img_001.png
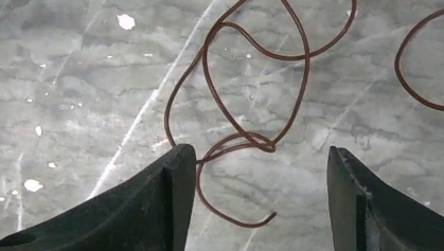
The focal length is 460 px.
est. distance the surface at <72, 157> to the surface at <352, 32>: 14.2 centimetres
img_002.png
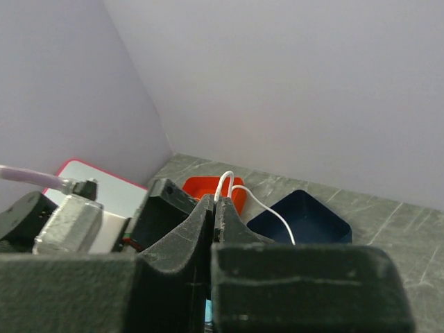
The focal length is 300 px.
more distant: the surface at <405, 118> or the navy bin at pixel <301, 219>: The navy bin at pixel <301, 219>
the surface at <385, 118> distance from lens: 61.9 centimetres
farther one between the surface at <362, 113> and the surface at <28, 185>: The surface at <28, 185>
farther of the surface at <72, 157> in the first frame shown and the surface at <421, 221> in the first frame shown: The surface at <72, 157> in the first frame shown
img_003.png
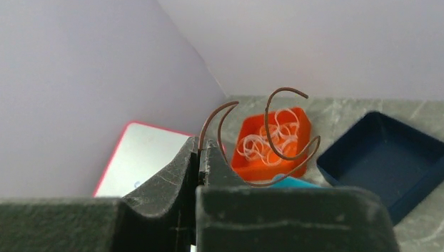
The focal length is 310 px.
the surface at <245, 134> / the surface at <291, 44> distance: 27.9 centimetres
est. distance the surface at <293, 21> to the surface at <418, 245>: 51.4 centimetres
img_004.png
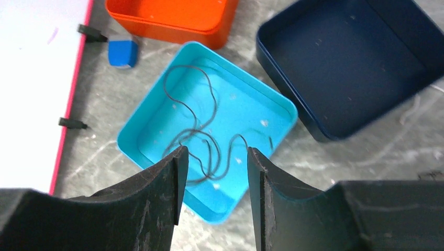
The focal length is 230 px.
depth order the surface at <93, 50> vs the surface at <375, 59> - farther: The surface at <93, 50>
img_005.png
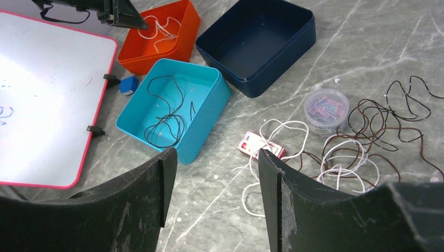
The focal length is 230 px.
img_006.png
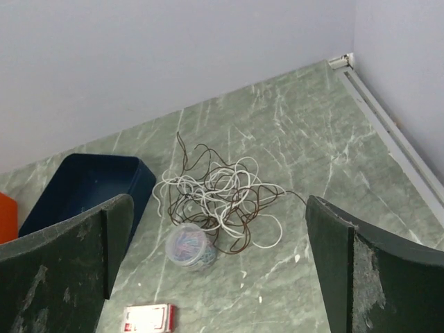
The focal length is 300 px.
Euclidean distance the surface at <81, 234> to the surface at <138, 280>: 40.6 centimetres
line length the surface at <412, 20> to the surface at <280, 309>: 43.3 centimetres
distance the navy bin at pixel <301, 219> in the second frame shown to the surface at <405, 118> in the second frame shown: 33.7 centimetres
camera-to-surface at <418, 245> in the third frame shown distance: 53.7 centimetres
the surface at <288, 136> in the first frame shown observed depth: 20.9 centimetres
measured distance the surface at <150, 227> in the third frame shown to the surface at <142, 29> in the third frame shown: 94.8 centimetres
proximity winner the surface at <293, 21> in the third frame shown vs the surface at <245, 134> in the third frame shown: The surface at <293, 21> in the third frame shown
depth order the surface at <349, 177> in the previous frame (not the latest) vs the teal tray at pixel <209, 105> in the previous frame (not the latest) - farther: The teal tray at pixel <209, 105> in the previous frame (not the latest)
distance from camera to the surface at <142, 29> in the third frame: 91.3 centimetres
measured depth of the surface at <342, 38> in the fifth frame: 42.5 centimetres
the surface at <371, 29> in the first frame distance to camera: 18.8 centimetres
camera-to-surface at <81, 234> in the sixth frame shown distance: 10.3 centimetres
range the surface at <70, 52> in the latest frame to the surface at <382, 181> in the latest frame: 56.8 centimetres
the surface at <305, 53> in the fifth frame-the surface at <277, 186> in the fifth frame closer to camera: The surface at <277, 186> in the fifth frame
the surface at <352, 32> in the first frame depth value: 19.0 centimetres
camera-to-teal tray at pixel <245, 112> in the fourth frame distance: 34.3 centimetres
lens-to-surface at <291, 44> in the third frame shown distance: 79.5 centimetres
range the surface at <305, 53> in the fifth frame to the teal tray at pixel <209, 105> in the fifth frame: 21.3 centimetres
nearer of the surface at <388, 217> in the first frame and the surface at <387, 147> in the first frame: The surface at <388, 217> in the first frame
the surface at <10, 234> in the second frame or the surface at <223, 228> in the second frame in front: The surface at <223, 228> in the second frame
